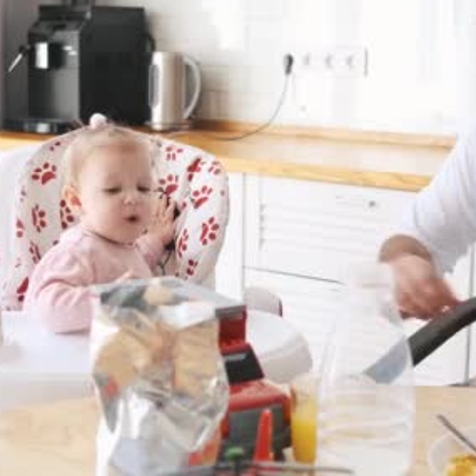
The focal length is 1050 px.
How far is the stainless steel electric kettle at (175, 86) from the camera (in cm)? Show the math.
Edge pixels: (173, 51), (171, 131)
Actual span ≈ 26.3 cm
Apparent span = √((173 - 171)² + (131 - 51)²) = 80 px
Depth = focal length × actual span / apparent span = 1050 × 26.3 / 80 = 345.2 cm
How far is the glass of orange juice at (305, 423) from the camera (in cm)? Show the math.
Edge pixels: (303, 373), (303, 463)
Actual span ≈ 9.0 cm
Apparent span = 463 - 373 = 90 px
Depth = focal length × actual span / apparent span = 1050 × 9.0 / 90 = 105.0 cm
